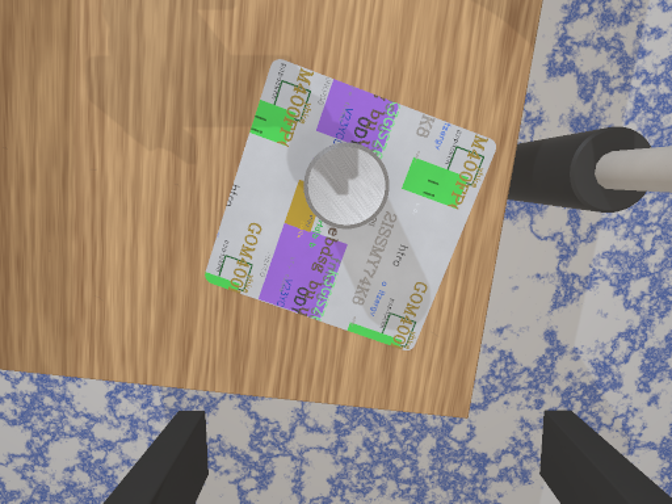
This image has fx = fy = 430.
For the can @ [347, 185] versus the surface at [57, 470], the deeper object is the surface at [57, 470].
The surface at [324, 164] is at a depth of 0.366 metres.
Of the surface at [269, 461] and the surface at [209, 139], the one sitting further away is the surface at [269, 461].
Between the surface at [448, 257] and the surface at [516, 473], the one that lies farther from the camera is the surface at [516, 473].
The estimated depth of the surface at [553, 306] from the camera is 1.236 metres.
